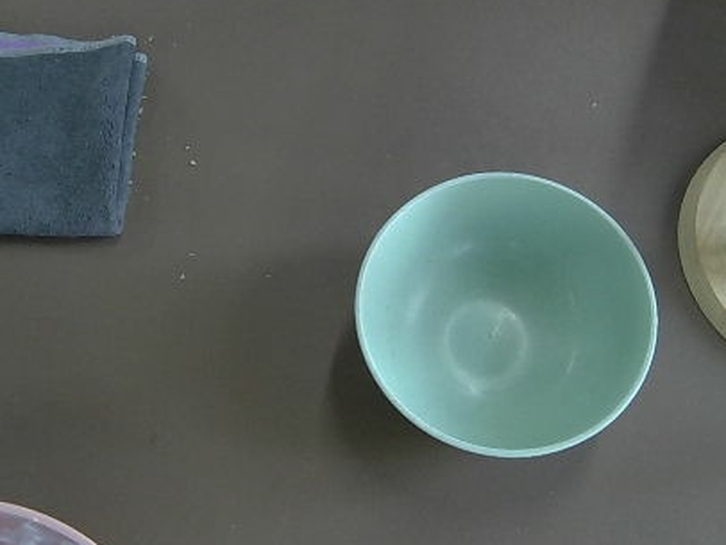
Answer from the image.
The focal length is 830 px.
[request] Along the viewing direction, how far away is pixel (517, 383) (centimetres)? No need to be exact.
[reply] Looks like 41 cm.
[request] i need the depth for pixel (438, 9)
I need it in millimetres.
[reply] Approximately 498 mm.
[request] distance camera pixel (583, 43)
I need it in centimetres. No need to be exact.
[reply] That's 49 cm.
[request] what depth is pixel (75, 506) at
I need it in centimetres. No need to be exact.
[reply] Depth: 40 cm.
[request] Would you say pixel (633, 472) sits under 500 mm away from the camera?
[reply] yes
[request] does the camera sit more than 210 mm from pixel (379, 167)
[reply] yes
